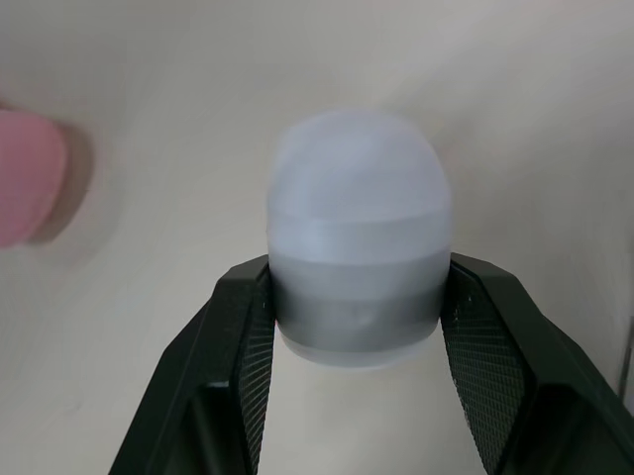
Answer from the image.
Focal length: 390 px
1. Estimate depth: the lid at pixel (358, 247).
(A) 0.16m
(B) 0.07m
B
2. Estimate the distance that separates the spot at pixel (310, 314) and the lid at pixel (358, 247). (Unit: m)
0.02m.
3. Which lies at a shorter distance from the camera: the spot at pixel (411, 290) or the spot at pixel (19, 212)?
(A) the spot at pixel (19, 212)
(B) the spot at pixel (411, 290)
B
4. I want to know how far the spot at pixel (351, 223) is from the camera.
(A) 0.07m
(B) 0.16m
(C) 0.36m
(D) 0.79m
A
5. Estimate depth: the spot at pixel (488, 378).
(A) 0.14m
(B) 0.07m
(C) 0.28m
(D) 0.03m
B
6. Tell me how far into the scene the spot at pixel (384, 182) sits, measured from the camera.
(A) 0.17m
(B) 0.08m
B
